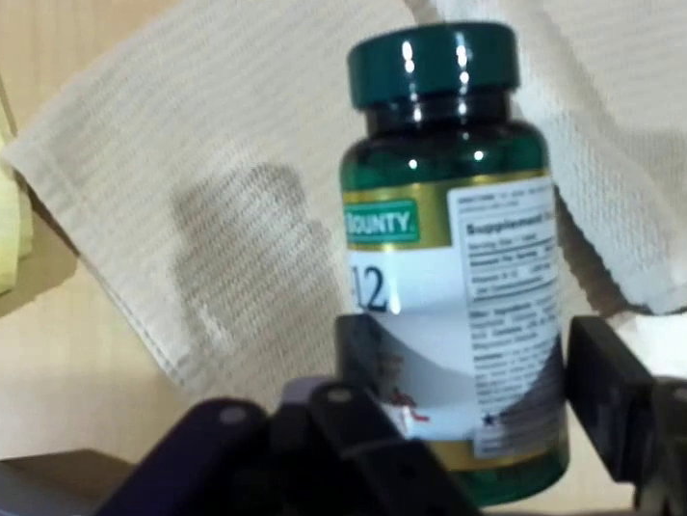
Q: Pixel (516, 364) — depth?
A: 5.9 inches
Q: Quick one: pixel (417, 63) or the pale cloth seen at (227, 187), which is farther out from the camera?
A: the pale cloth seen at (227, 187)
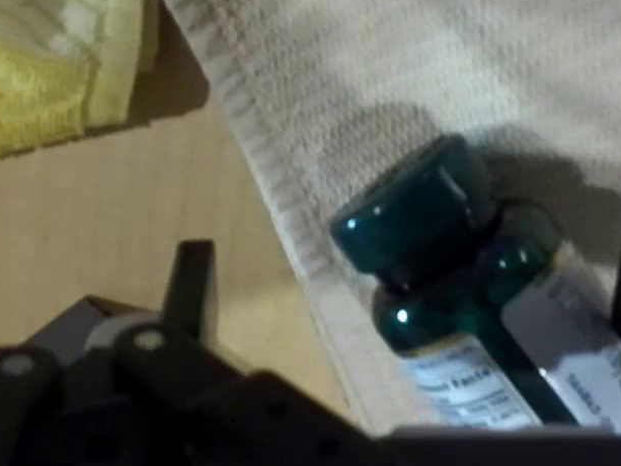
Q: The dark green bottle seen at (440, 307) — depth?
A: 6.6 inches
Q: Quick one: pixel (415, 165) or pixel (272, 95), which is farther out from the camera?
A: pixel (272, 95)
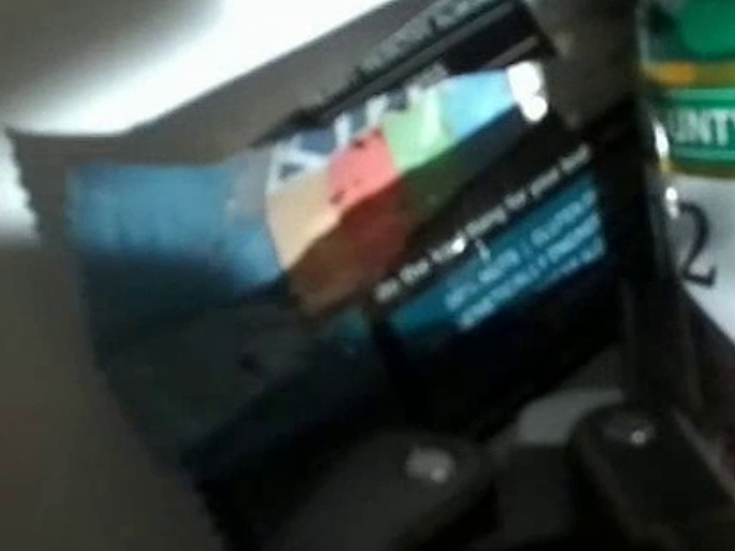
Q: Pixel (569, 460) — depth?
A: 4.8 inches
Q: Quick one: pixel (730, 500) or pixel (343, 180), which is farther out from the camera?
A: pixel (343, 180)
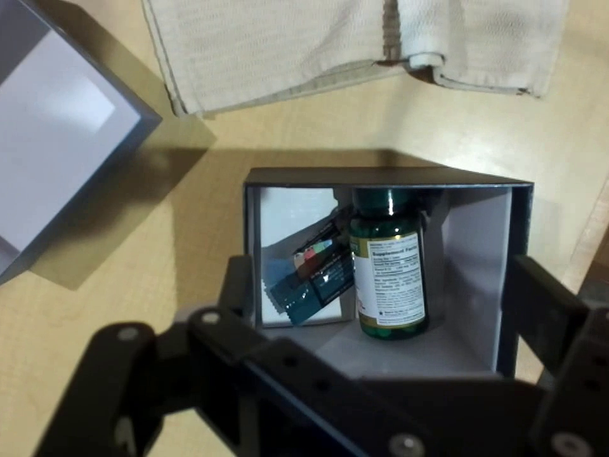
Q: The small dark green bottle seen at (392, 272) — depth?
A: 12.5 inches
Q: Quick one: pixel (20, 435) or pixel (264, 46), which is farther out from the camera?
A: pixel (20, 435)
